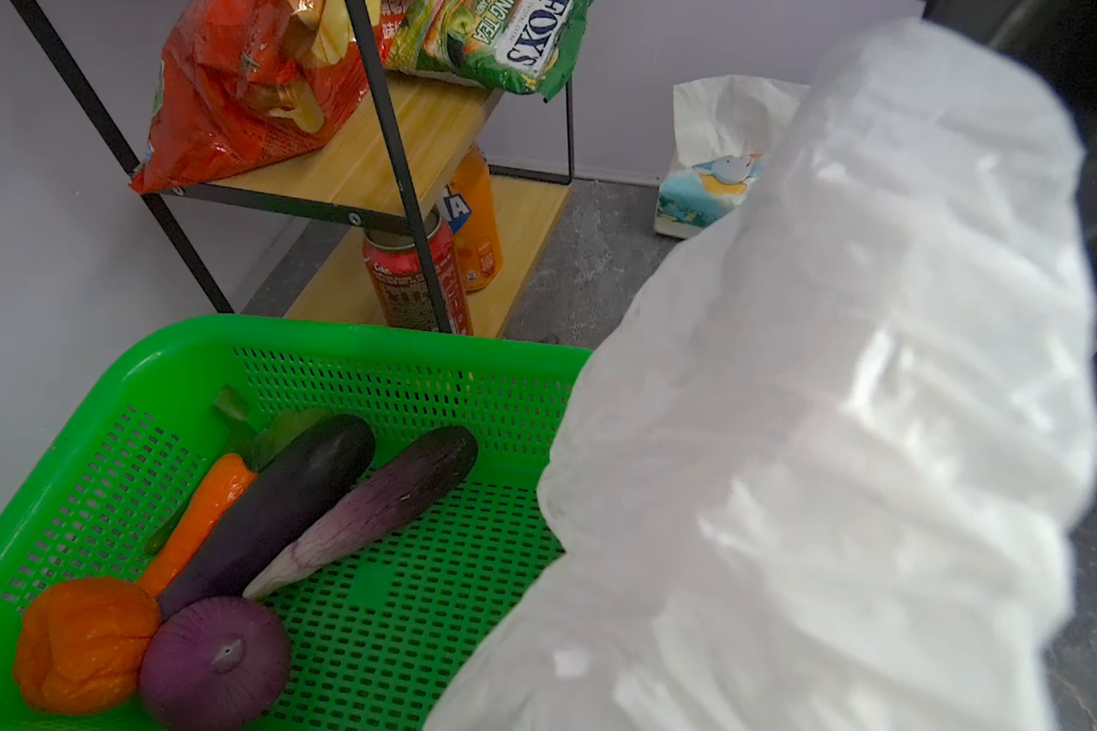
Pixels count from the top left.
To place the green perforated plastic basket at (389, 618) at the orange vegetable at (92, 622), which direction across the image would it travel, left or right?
left

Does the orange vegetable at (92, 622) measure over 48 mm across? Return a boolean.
true

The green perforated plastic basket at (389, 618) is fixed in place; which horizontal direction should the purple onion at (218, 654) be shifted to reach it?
right

